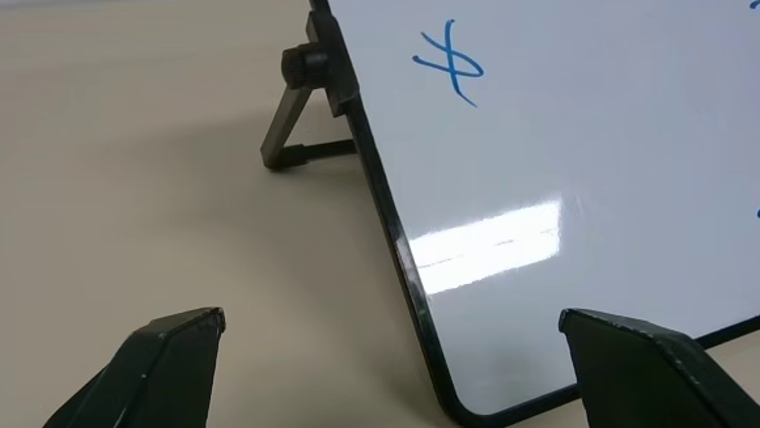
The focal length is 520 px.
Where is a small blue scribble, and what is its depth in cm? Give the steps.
Location: (446, 49)
Edges: (422, 31), (480, 76)
Size in the image = √((480 - 422)² + (76 - 31)²) = 73 px
True size ≈ 2.5 cm
Distance = focal length · true size / size in the image = 520 · 2.5 / 73 = 17.8 cm
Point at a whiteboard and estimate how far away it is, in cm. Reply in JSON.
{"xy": [580, 170], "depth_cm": 17.9}
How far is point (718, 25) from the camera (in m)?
0.209
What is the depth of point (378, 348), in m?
0.179
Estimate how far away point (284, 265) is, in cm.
21.4
